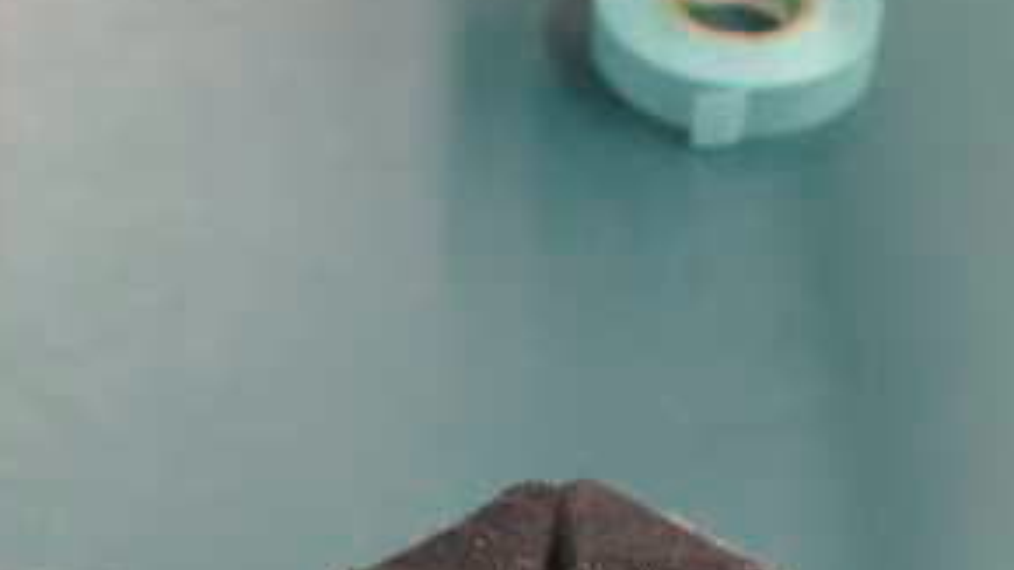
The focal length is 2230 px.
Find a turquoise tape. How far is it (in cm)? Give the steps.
Position in the image: (736, 22)
Endpoints: (596, 29), (879, 29)
Size in the image = 879 - 596 = 283 px
Physical size ≈ 5.2 cm
Distance from the camera = focal length * physical size / size in the image = 2230 * 5.2 / 283 = 41.0 cm
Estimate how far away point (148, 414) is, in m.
0.351
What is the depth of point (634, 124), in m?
0.403
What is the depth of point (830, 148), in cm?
40.1
